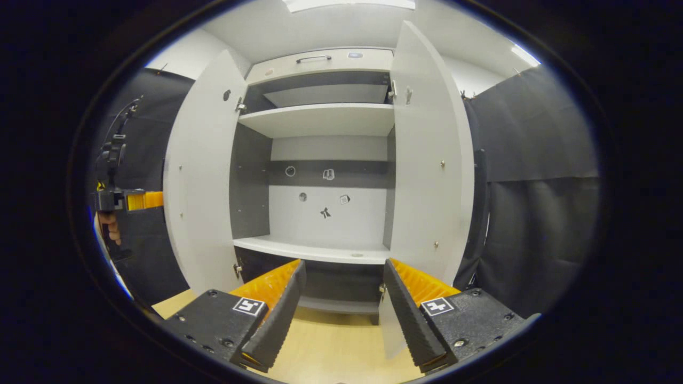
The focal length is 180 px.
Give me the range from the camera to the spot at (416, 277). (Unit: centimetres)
Approximately 11.1 centimetres.
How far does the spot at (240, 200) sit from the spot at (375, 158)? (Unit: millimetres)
Somewhere around 517 millimetres.
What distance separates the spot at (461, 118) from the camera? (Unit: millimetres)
115 millimetres or so.
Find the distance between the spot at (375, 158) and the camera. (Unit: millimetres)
628 millimetres.
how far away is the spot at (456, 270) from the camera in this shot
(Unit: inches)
That's 4.9 inches.
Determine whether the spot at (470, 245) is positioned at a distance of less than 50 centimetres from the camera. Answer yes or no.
no
